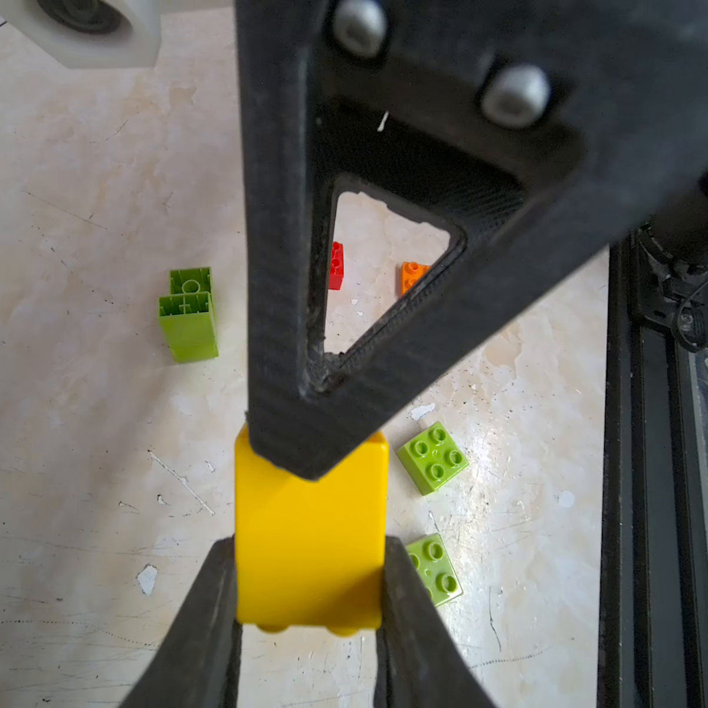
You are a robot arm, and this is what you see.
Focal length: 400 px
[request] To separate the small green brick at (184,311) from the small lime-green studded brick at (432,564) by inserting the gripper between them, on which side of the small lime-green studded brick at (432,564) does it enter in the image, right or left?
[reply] left
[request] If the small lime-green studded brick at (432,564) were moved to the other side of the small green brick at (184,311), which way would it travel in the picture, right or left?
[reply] left
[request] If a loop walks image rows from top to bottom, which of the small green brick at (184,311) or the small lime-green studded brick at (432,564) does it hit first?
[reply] the small green brick
